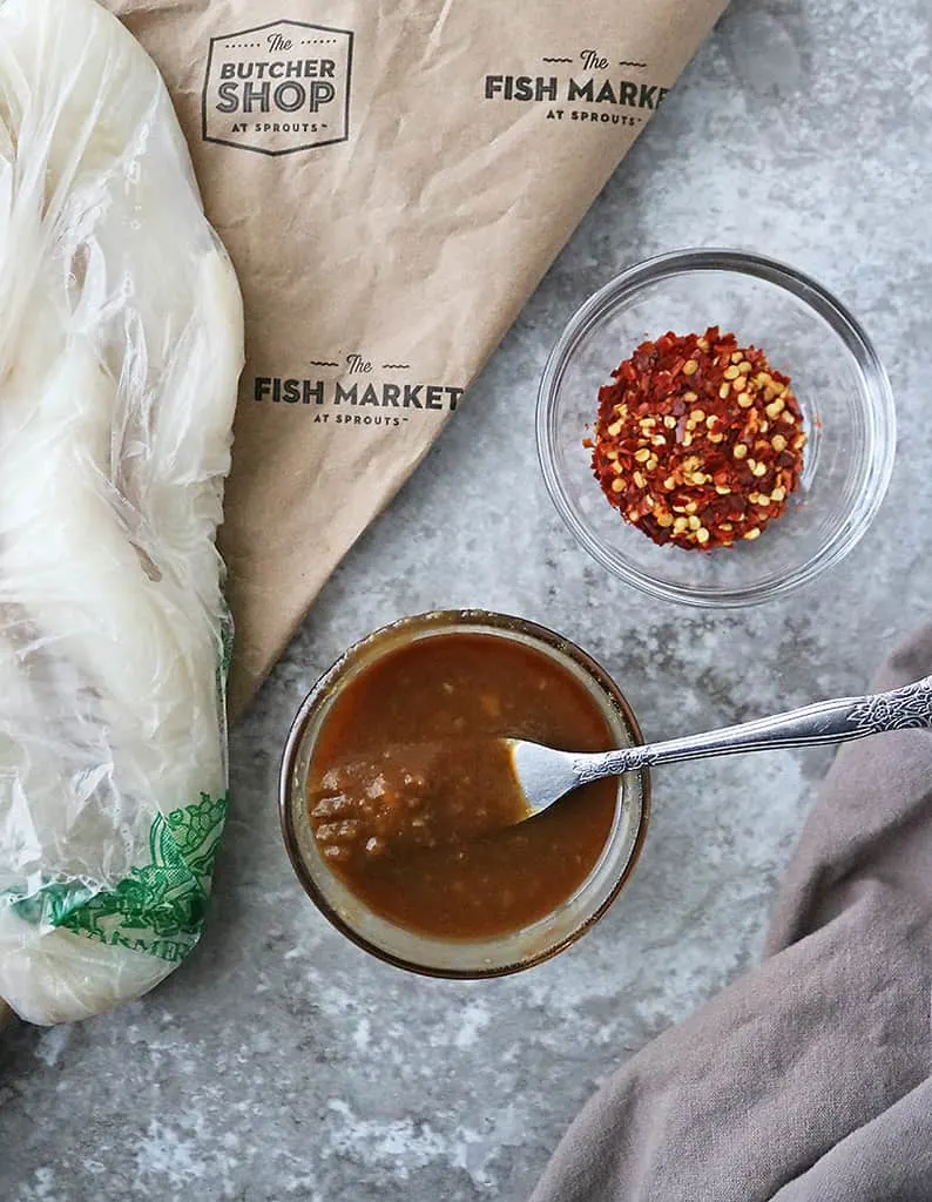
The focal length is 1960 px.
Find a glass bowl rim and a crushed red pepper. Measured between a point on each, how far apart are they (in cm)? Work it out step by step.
Glass bowl rim: pixel (458, 620), depth ≈ 47.7 cm
Crushed red pepper: pixel (697, 441), depth ≈ 49.4 cm
Gap in the image plane ≈ 7.5 cm
Depth gap = 49.4 - 47.7 = 1.7 cm
Total distance = √(gap in the image plane² + depth gap²) = √(7.5² + 1.7²) = 7.7 cm
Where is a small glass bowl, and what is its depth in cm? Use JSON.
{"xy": [448, 949], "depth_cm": 47.1}
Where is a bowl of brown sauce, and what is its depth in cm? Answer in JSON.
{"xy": [456, 795], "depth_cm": 46.2}
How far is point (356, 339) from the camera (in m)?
0.51
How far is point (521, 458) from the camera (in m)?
0.52
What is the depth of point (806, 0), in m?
0.52
